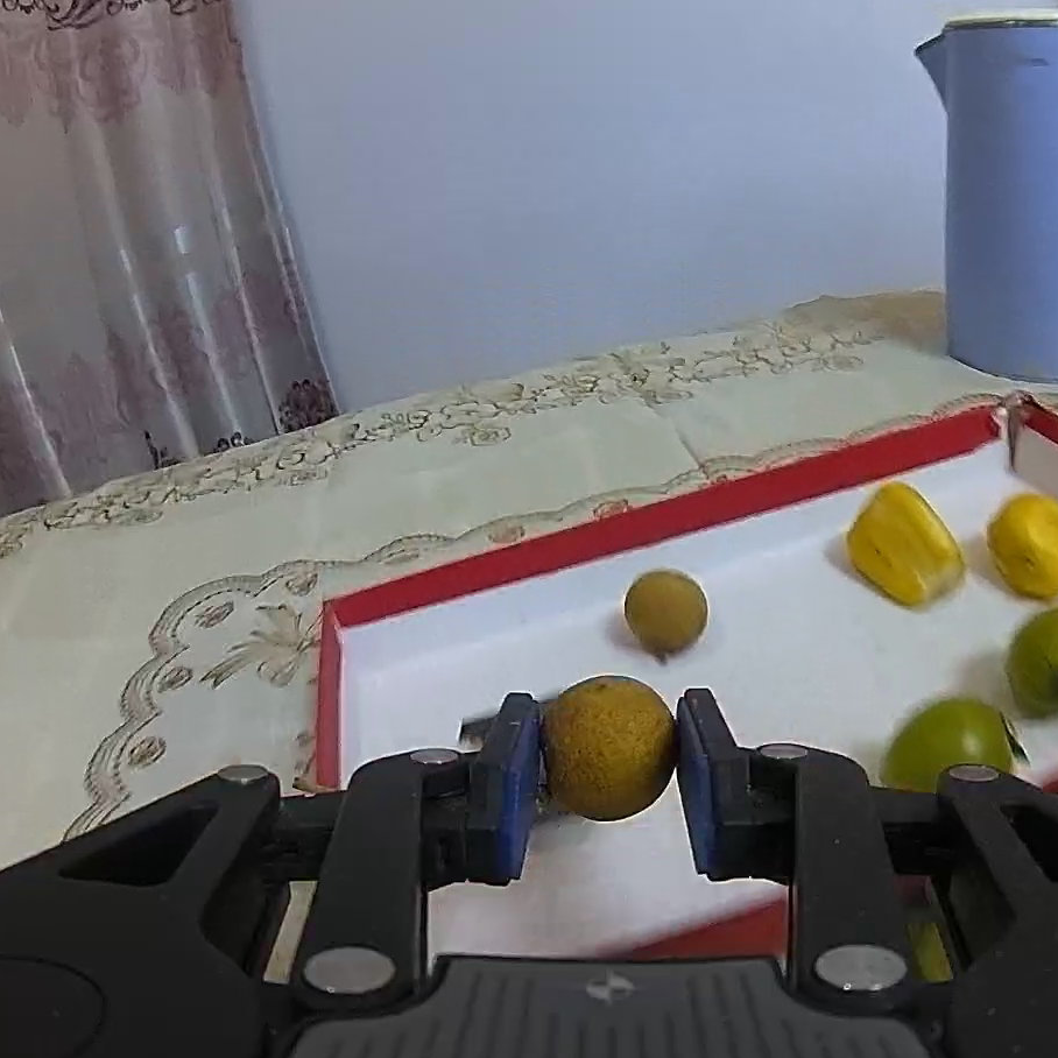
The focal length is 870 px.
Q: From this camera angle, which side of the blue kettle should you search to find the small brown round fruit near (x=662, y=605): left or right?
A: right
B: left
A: B: left
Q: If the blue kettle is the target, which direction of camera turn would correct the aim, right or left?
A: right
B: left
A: A: right
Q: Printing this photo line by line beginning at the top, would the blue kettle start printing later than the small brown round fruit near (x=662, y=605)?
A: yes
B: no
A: B: no
